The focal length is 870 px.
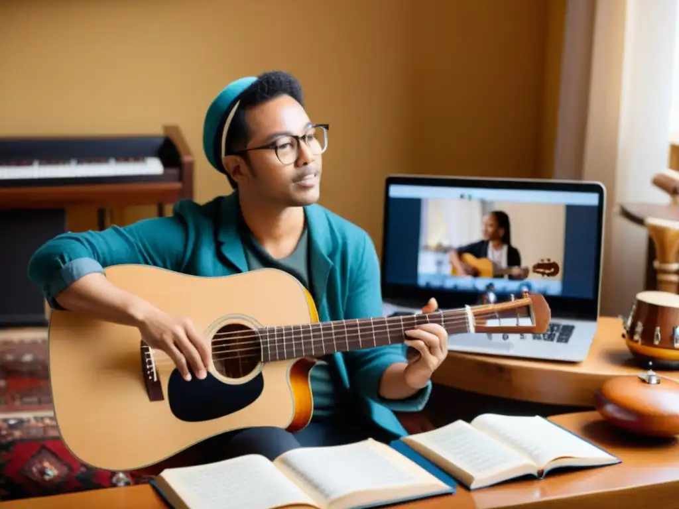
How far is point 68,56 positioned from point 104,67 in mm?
128

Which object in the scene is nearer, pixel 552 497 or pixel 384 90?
pixel 552 497

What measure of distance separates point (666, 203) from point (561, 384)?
84 centimetres

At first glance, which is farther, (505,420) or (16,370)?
(16,370)

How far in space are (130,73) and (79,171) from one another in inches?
21.3

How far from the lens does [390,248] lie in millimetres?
1944

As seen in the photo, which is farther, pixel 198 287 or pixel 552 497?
pixel 198 287

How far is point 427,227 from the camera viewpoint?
1.92 meters

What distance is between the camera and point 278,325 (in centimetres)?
140

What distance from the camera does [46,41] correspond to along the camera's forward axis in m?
3.09

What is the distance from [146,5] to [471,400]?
1916 mm

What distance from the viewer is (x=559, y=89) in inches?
117

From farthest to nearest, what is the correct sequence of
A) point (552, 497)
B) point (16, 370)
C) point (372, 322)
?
1. point (16, 370)
2. point (372, 322)
3. point (552, 497)

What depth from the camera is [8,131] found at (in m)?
3.12

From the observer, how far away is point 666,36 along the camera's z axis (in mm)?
2363

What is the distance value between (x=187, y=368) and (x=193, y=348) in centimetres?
4

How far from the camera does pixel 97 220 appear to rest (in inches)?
126

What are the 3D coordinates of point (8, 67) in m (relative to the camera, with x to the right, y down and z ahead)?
(-1.17, -0.66, 3.08)

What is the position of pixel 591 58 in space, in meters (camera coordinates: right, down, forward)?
(0.74, -0.57, 2.55)

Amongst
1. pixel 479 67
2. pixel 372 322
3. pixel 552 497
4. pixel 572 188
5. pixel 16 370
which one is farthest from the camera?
pixel 479 67

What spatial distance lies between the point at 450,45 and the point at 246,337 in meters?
2.17

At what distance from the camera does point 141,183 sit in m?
2.78

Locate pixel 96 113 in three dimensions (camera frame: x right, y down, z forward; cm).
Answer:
(-88, -51, 316)
